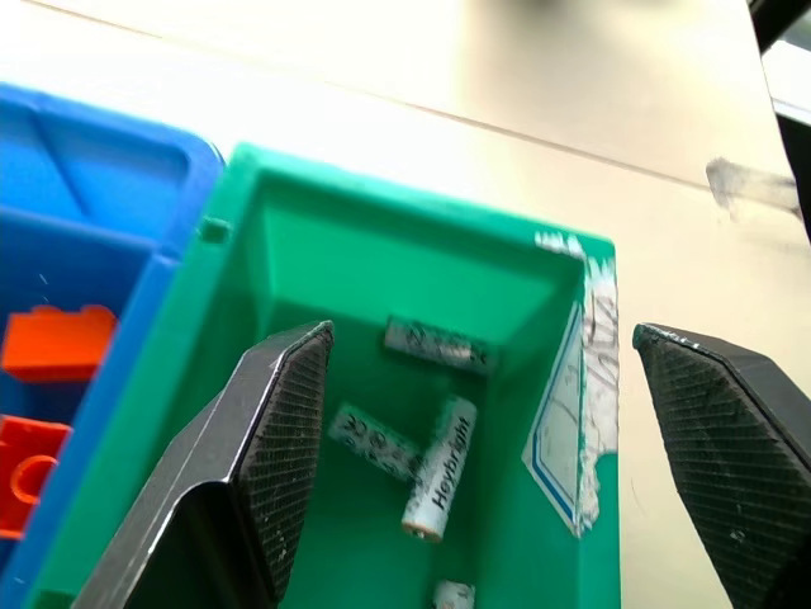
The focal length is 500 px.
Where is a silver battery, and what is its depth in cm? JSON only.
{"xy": [454, 349], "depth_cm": 20.7}
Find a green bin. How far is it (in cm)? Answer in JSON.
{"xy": [302, 241], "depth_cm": 17.2}
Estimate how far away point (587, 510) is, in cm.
12.2
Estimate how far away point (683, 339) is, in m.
0.085
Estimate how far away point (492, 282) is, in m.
0.174
